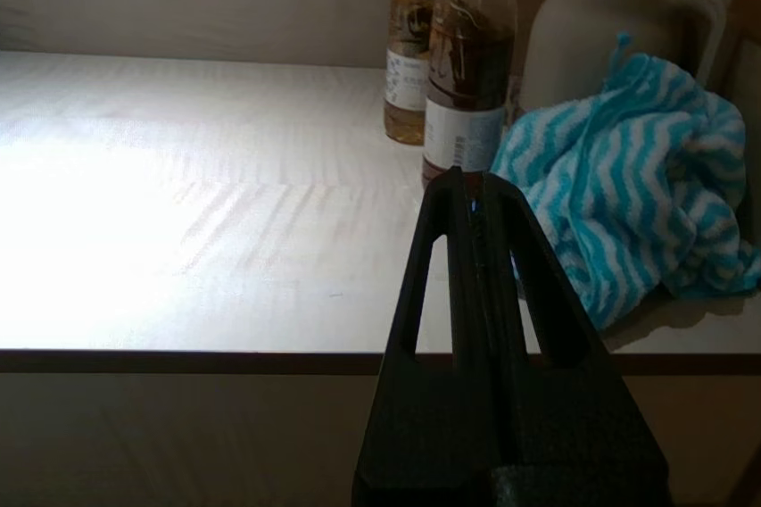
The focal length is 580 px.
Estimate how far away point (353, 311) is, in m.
0.38
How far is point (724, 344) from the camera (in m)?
0.38
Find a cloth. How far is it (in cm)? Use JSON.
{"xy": [621, 161], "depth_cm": 35.9}
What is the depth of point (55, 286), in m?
0.38
